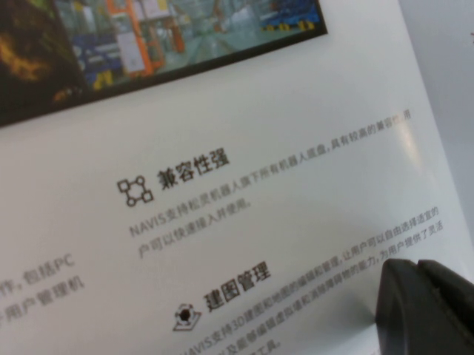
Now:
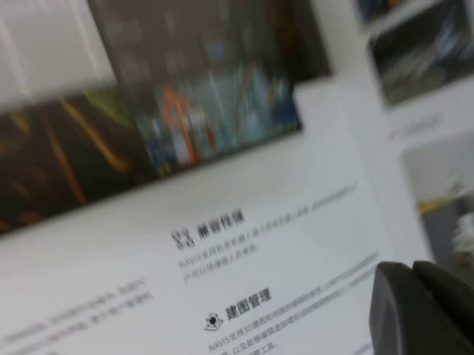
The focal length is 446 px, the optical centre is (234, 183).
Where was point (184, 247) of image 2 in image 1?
[138, 204]
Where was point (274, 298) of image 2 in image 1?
[273, 275]
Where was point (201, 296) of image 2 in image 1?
[165, 277]
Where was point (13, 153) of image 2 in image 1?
out of view
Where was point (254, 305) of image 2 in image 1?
[246, 288]
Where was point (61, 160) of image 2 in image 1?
out of view
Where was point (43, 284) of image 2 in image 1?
out of view
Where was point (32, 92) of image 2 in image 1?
out of view
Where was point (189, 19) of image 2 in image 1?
out of view
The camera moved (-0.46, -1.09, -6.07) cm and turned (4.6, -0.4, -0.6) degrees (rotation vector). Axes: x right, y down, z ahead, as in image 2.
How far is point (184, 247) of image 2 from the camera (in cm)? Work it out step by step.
In image 1: (138, 204)
Lens distortion: small
With the camera's turn undone = (138, 204) rotated by (-4.6, 0.4, 0.6) degrees = (140, 239)
Disparity in x = 140 − 184 = -44 px
Pixels from centre = 140 − 234 = -94 px
Depth = (focal length × move right − pixels from centre × move ahead) / disparity = (446 × (-0.46) − (-94) × (-6.07)) / (-44) = (-205.16 − 570.58) / (-44) = -775.74 / (-44) = 17.6 cm
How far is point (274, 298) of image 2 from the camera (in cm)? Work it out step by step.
In image 1: (273, 275)
Lens distortion: small
With the camera's turn undone = (273, 275) rotated by (-4.6, 0.4, 0.6) degrees = (276, 314)
Disparity in y = 314 − 298 = 16 px
Pixels from centre = 314 − 183 = 131 px
Depth = (focal length × move down − pixels from centre × move ahead) / disparity = (446 × (-1.09) − 131 × (-6.07)) / 16 = (-486.14 − (-795.17)) / 16 = 309.03 / 16 = 19.3 cm
